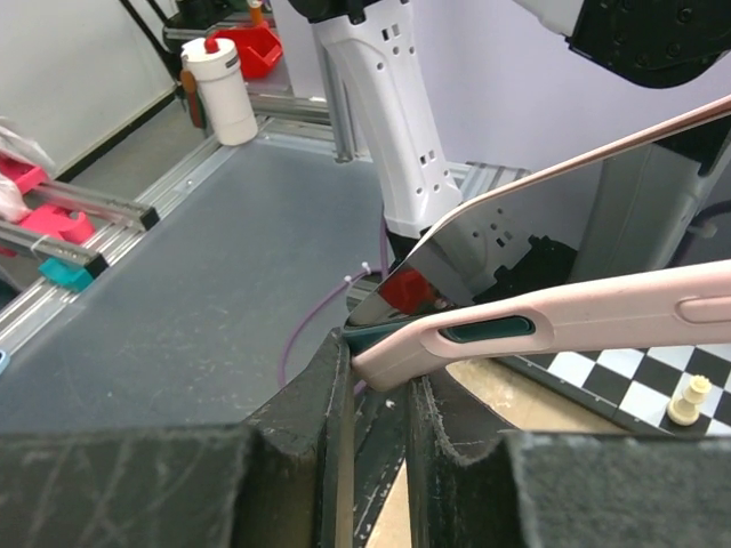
**Question:** Give the 3D distance separating point [48, 39] and point [693, 61]. In meters, please. Tell me briefly.
**Answer:** The distance from point [48, 39] to point [693, 61] is 2.9 m.

**Question:** What depth does the camera see point [48, 39] at? In meters, please. Tell me briefly.
**Answer:** The picture puts point [48, 39] at a depth of 2.4 m.

**Question:** Depth to point [18, 386], please. In meters, please. Tell me briefly.
**Answer:** The range from the camera to point [18, 386] is 0.6 m.

**Question:** Identify whichever of point [693, 61] and point [155, 119] lies farther from the camera. Use a full sentence.
**Answer:** In terms of distance to the camera, between point [693, 61] and point [155, 119] the larger belongs to point [155, 119].

**Question:** Distance of point [85, 178] from the lens? In meters, please. Tell me briefly.
**Answer:** The camera depth at point [85, 178] is 2.6 m.

